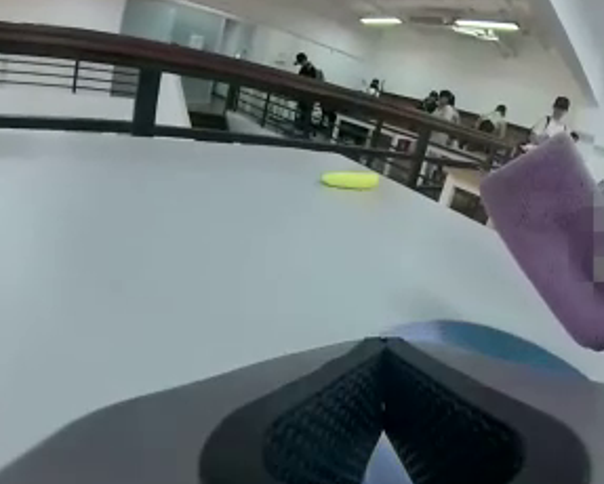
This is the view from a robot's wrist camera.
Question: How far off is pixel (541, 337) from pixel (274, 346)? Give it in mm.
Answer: The direct distance between pixel (274, 346) and pixel (541, 337) works out to 324 millimetres.

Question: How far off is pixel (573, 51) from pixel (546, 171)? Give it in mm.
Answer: The direct distance between pixel (546, 171) and pixel (573, 51) works out to 3644 millimetres.

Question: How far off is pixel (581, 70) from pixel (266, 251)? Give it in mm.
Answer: The direct distance between pixel (266, 251) and pixel (581, 70) works out to 4240 millimetres.

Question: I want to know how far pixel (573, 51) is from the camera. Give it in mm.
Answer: The camera sees pixel (573, 51) at a depth of 2056 millimetres.

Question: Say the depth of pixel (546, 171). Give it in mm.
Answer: The distance between the camera and pixel (546, 171) comes out to 138 millimetres.

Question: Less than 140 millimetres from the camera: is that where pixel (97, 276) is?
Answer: no

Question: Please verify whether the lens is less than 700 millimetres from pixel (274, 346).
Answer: yes

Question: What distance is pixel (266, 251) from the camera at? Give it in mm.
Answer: Pixel (266, 251) sits 414 millimetres from the camera.

